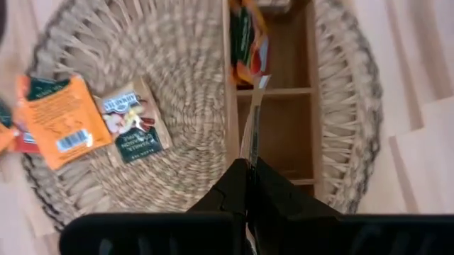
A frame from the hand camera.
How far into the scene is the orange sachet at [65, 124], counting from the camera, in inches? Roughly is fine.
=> 9 inches
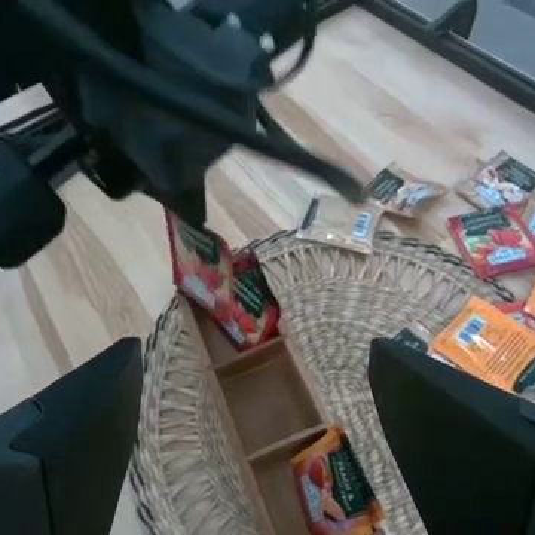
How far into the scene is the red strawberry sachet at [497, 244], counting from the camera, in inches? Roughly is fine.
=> 18 inches
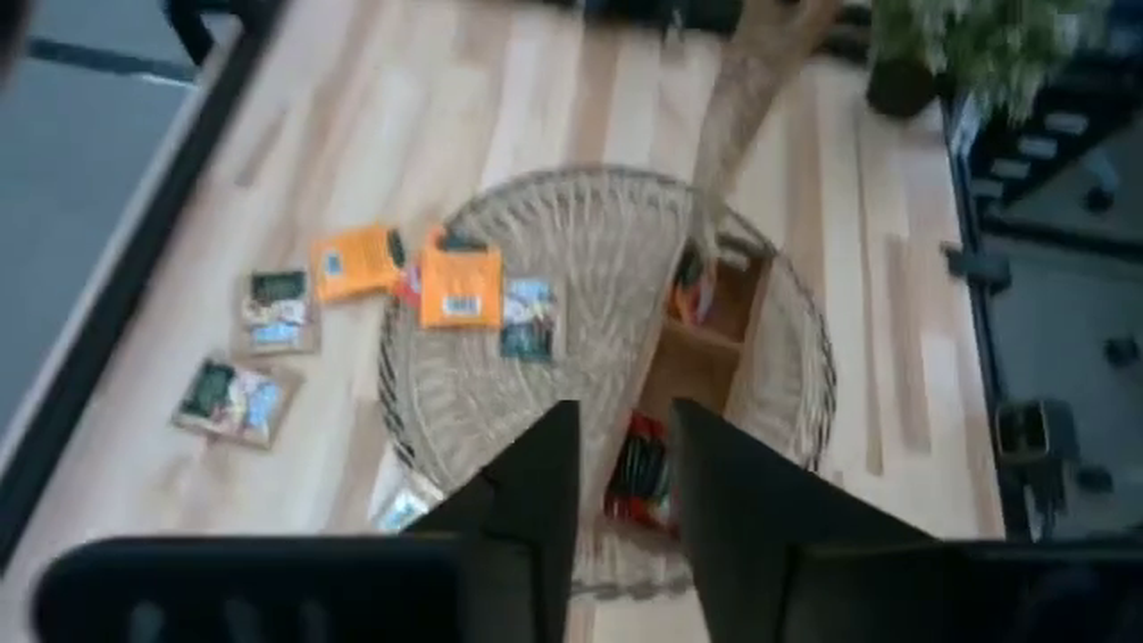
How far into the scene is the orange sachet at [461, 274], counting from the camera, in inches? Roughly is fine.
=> 19 inches
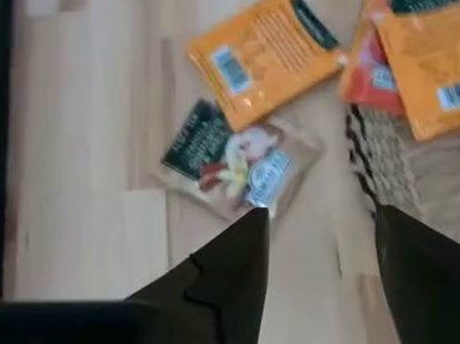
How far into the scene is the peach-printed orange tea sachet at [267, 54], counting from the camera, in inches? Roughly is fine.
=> 9 inches
